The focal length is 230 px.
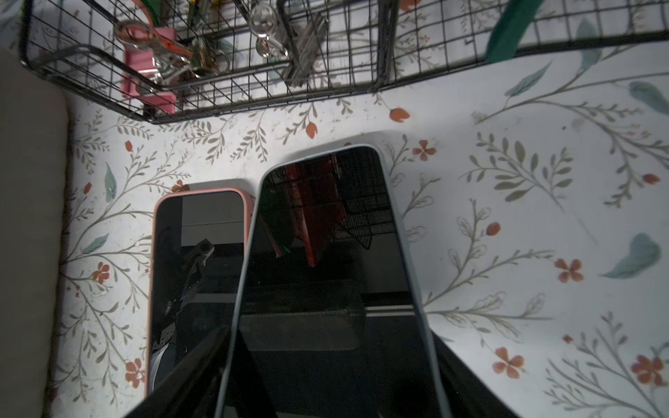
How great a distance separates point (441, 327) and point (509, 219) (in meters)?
0.07

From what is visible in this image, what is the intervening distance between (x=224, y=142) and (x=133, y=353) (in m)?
0.16

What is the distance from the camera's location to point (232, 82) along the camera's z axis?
0.17 meters

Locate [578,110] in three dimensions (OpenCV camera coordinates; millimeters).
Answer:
(138, -48, 127)

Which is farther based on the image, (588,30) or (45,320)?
(45,320)

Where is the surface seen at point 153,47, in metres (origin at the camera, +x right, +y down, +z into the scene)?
(-0.108, -0.093, 0.148)

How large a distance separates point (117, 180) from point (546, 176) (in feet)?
0.97

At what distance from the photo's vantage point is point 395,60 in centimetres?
15.0

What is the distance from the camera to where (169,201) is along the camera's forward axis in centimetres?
16.6

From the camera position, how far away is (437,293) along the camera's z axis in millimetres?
132

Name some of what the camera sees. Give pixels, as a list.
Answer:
- pale-blue-cased phone (326, 253)

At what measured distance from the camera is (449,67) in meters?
0.14

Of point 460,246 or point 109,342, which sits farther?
point 109,342

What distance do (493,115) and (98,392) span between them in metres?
0.32

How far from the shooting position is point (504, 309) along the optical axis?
0.12 metres

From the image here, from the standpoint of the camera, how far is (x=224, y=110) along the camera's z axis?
16.9cm

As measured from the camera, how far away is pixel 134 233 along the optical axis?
18.0cm
